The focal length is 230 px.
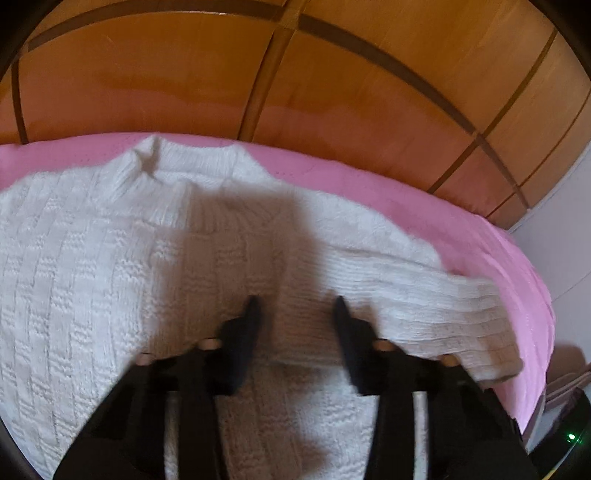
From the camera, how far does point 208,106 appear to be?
0.673ft

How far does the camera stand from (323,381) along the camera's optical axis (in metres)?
0.096

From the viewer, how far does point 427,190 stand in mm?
394

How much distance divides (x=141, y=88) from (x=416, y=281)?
12.73 inches

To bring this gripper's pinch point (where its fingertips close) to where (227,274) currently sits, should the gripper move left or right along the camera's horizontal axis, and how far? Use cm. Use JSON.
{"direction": "left", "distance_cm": 3.5}

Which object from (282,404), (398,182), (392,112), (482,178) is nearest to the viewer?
(282,404)

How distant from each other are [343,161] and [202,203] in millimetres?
238

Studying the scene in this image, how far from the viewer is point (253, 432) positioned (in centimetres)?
7.4

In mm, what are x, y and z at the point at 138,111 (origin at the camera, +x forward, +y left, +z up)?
(180, 180, 155)

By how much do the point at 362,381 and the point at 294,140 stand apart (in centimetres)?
27.3

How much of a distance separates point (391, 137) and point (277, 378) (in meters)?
0.324

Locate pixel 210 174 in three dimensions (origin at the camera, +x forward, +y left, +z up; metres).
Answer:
(0.159, 0.064, 0.055)

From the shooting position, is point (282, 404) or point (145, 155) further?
point (145, 155)

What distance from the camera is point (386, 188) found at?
28.6 cm

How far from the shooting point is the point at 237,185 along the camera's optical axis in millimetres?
159

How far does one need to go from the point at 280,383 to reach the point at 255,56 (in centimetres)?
26.9

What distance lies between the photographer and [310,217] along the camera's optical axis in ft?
0.540

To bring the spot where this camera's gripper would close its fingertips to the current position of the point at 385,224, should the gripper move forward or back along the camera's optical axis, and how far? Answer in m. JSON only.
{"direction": "forward", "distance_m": 0.062}

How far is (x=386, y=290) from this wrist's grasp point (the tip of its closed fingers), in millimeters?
62

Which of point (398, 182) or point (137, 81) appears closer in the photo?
point (137, 81)

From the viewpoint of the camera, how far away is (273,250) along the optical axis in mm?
137

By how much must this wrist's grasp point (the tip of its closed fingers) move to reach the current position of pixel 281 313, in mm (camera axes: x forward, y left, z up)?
(-18, 6, 0)

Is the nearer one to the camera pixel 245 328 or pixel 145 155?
pixel 245 328

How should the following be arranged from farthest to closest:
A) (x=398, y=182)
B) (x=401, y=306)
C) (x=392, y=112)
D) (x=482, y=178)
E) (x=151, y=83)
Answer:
(x=482, y=178)
(x=398, y=182)
(x=392, y=112)
(x=151, y=83)
(x=401, y=306)

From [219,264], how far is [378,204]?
0.663 feet

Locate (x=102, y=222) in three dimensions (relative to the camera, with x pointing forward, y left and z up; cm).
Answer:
(9.6, 11.2, 1.3)

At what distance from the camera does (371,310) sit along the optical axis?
4.93 inches
